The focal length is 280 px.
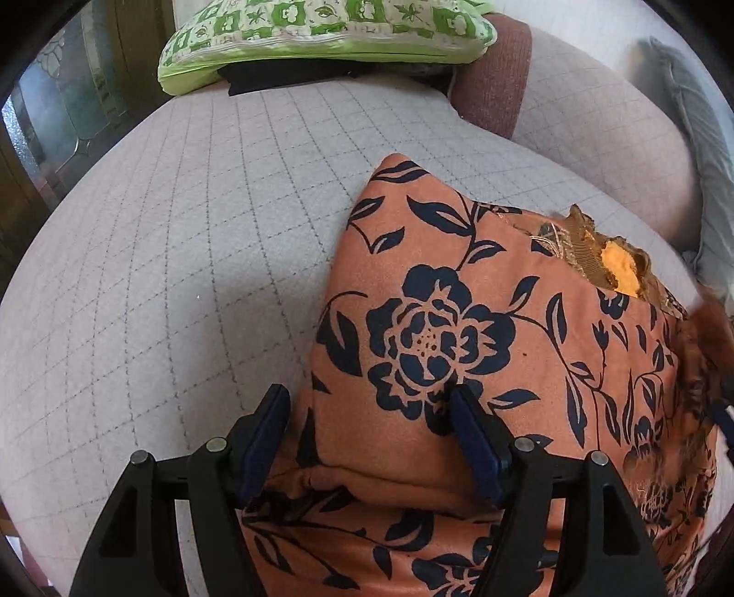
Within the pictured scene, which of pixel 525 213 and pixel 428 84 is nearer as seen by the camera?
pixel 525 213

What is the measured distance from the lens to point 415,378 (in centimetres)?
10.9

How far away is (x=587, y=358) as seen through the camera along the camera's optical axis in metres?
0.121

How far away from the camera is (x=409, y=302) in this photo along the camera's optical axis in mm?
123

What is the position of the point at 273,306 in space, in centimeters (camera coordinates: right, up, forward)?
(-5.0, 0.5, 14.7)

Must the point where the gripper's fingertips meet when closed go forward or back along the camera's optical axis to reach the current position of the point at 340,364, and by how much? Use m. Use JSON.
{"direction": "back", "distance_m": 0.023}

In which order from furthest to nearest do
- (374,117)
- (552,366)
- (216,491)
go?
(374,117) > (552,366) > (216,491)

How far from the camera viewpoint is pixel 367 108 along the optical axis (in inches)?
10.43

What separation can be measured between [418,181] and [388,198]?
0.078 ft

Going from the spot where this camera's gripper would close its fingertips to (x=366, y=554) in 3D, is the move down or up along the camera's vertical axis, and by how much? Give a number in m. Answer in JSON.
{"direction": "down", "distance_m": 0.057}

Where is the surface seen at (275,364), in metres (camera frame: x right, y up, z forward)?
(-0.044, -0.024, 0.132)

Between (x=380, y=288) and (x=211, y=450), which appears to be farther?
(x=380, y=288)

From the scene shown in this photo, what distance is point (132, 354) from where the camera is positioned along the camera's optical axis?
0.124 meters

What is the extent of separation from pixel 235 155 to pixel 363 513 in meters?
0.286

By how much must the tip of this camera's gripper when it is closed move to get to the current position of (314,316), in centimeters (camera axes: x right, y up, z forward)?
(-2.7, 3.4, 1.5)

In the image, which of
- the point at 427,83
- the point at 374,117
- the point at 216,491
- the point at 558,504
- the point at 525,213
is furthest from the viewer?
the point at 427,83

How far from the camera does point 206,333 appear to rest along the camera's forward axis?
136 millimetres

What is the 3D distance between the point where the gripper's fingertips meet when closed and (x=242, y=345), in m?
0.067

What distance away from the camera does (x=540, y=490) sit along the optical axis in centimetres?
5.2

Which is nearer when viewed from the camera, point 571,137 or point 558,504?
point 558,504

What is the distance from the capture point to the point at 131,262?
0.154 m

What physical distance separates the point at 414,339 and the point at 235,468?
84 millimetres

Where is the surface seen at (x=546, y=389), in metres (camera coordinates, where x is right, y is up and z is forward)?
(0.085, -0.035, 0.111)

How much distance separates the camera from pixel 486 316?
12.5 centimetres

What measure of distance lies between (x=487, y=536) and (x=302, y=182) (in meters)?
0.247

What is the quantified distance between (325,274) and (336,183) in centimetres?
8.8
